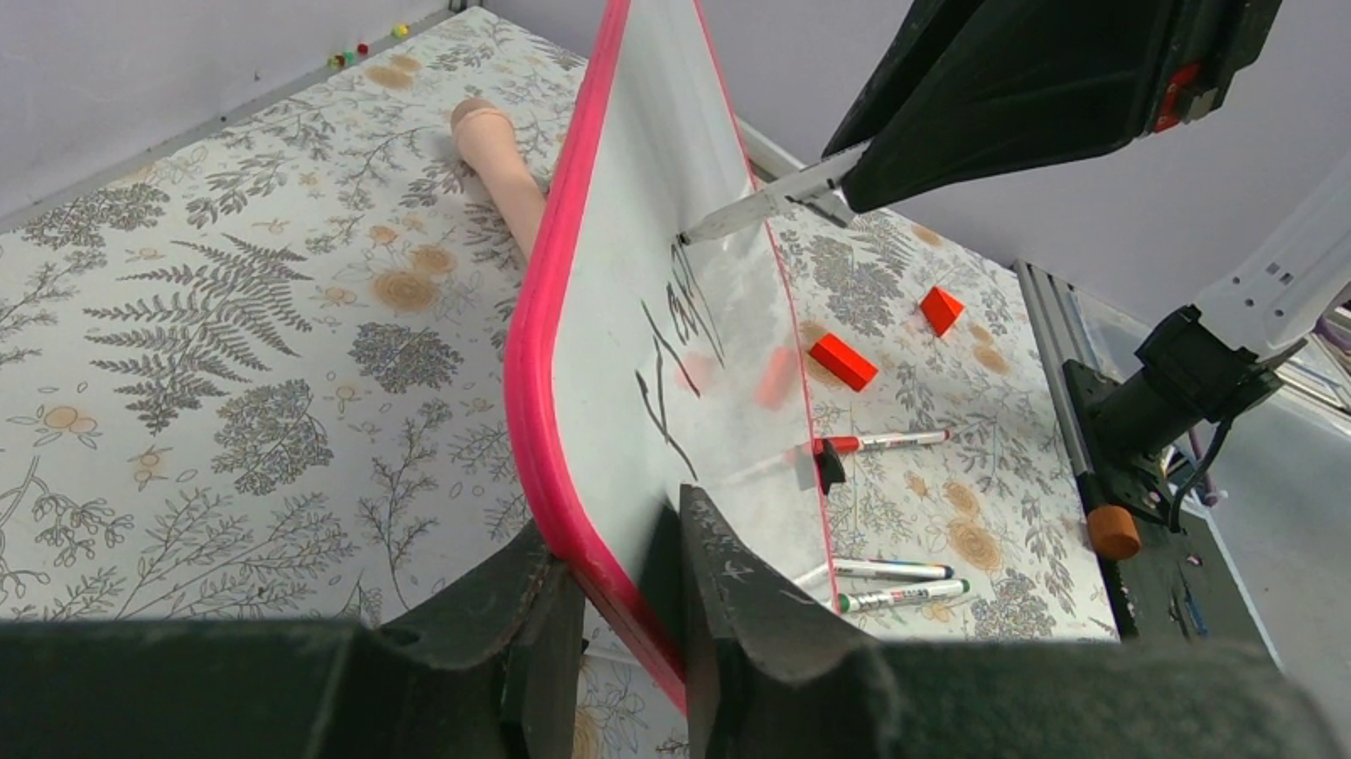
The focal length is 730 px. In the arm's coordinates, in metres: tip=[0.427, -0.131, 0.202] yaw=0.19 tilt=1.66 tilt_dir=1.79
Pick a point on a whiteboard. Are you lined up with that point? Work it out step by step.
Whiteboard: at (658, 400)
Where the gripper would land if lowered vertically: (628, 503)
Offset right in the image ≈ 0.003 m
Offset up in the image ≈ 0.022 m
Image right, in the arm's axes = (cos(yaw), sin(yaw)) = (cos(0.19), sin(0.19)) = (0.982, 0.189)
Image up, in the arm's axes = (-sin(yaw), cos(yaw)) = (-0.189, 0.982)
Move = offset right * image right + offset up * image up = 0.003 * (0.982, 0.189) + 0.022 * (-0.189, 0.982) = (-0.001, 0.022) m
Target = tip + move = (0.427, -0.131) + (-0.001, 0.022) = (0.426, -0.109) m
Distance to move = sqrt((-0.001)^2 + 0.022^2) = 0.022 m
Lined up (within 0.02 m)? 0.022 >= 0.02, so no
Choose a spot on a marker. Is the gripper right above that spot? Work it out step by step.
Marker: at (911, 594)
Where the gripper would land if lowered vertically: (628, 503)
Offset right in the image ≈ 0.237 m
Offset up in the image ≈ 0.136 m, after correcting for the viewing angle (in raw pixels, the point is below the landing spot)
Image right, in the arm's axes = (cos(yaw), sin(yaw)) = (cos(0.19), sin(0.19)) = (0.982, 0.189)
Image up, in the arm's axes = (-sin(yaw), cos(yaw)) = (-0.189, 0.982)
Move = offset right * image right + offset up * image up = 0.237 * (0.982, 0.189) + 0.136 * (-0.189, 0.982) = (0.207, 0.178) m
Target = tip + move = (0.427, -0.131) + (0.207, 0.178) = (0.634, 0.047) m
Distance to move = sqrt(0.207^2 + 0.178^2) = 0.273 m
Lined up (within 0.02 m)? 0.273 >= 0.02, so no
